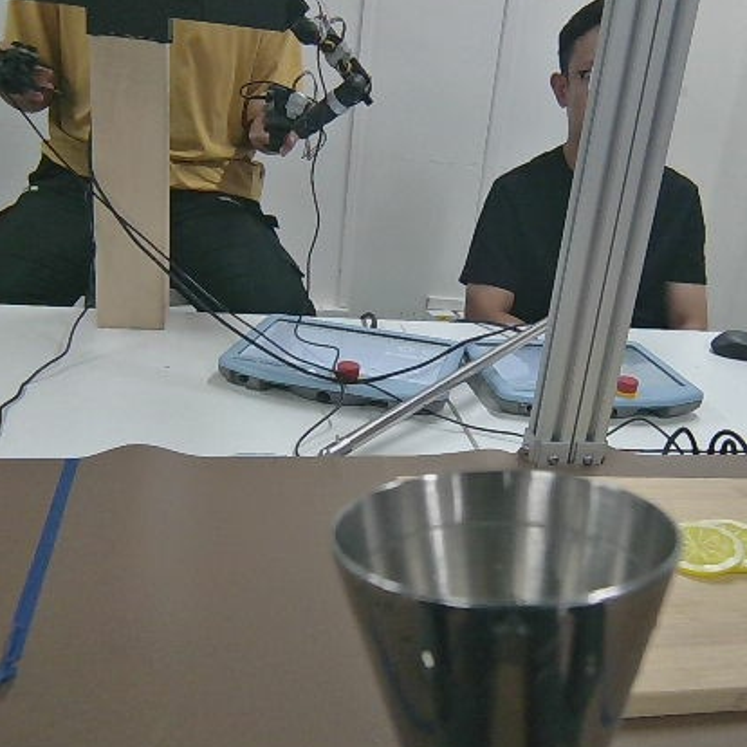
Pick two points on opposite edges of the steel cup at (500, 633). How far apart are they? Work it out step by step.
Physical span ≈ 6.7 cm
Opposite edges: (361, 633), (652, 633)
Apparent span = 652 - 361 = 291 px
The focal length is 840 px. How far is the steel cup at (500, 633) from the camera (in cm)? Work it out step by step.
Distance = focal length × physical span / apparent span = 840 × 6.7 / 291 = 19.3 cm
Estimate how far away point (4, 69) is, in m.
1.398
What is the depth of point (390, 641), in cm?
19.2
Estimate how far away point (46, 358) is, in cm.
107.7
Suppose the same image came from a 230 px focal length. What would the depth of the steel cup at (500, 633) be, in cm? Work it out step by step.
Distance = focal length × physical span / apparent span = 230 × 6.7 / 291 = 5.3 cm
